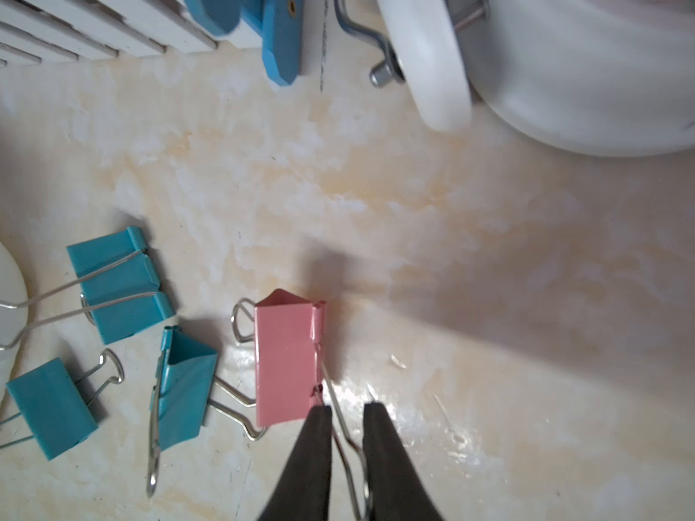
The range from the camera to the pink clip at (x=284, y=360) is 12.2 cm.
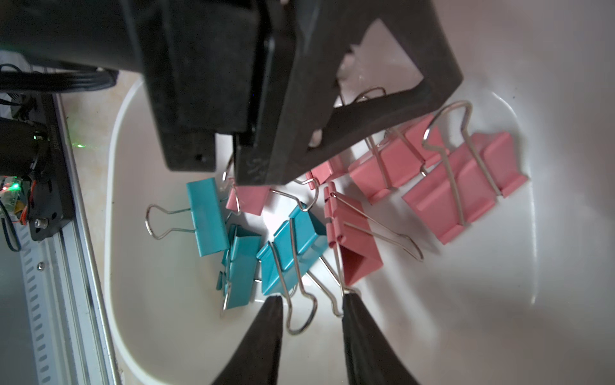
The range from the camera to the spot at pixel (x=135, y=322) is 12.4 cm.
